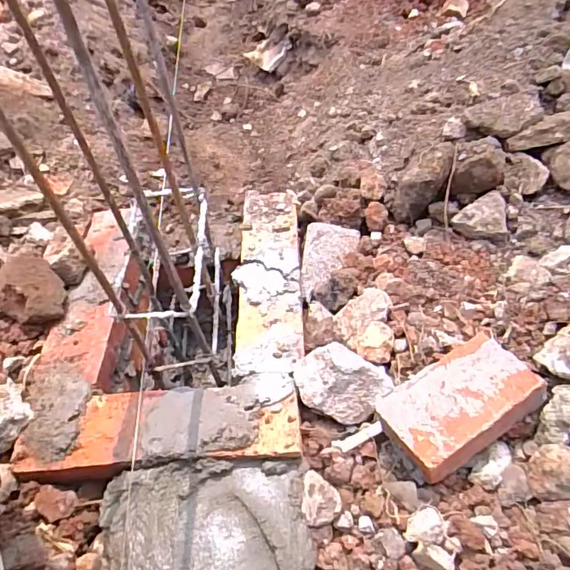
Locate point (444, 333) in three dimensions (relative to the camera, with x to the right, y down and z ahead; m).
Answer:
(0.172, 0.052, 0.526)

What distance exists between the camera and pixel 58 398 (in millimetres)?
532

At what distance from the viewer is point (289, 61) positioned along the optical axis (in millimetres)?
1072

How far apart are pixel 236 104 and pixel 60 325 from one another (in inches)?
28.48

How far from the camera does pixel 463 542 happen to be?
392mm

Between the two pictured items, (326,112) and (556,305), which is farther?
(326,112)

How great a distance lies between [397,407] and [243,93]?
896 mm

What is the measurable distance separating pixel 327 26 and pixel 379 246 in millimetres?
567

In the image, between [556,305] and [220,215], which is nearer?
[556,305]

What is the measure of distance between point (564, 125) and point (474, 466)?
439mm

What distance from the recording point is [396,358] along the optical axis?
52.1 cm

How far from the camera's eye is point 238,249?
2.423 ft

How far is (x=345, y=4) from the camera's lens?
101.2cm

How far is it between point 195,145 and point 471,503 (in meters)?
0.852

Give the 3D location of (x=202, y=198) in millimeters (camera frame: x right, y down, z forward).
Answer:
(-102, -107, 602)

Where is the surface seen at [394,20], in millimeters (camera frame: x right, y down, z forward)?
(216, -524, 967)

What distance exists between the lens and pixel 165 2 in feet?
5.146

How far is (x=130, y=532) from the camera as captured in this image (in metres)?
0.452

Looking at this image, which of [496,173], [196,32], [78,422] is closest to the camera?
[78,422]

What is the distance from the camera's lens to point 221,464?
48.1cm

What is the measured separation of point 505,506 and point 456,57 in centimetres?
66.5

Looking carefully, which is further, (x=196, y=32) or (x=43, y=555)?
(x=196, y=32)

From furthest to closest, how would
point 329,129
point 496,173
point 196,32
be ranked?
point 196,32
point 329,129
point 496,173
